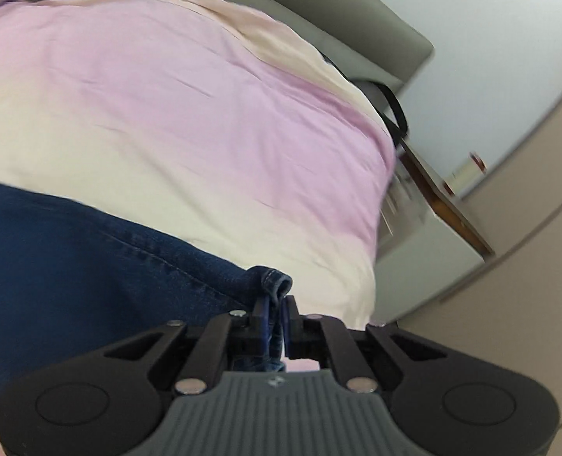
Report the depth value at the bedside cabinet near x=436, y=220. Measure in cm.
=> ~83.7 centimetres
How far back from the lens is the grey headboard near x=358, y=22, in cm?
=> ~66.4 centimetres
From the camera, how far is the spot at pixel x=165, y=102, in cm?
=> ~37.5 centimetres
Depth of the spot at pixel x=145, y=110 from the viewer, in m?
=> ~0.352 metres
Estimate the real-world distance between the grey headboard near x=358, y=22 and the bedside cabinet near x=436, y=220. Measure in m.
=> ~0.648 metres
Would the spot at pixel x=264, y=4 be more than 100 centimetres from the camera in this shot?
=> no
